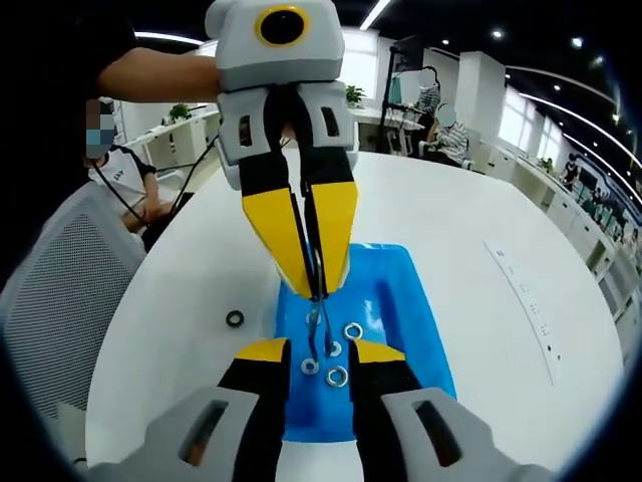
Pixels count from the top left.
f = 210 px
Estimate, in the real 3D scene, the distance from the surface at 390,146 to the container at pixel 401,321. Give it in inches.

They're about 94 inches apart.

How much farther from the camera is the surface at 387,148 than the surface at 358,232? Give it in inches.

Roughly 73 inches farther from the camera.

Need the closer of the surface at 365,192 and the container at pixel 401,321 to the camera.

That's the container at pixel 401,321.

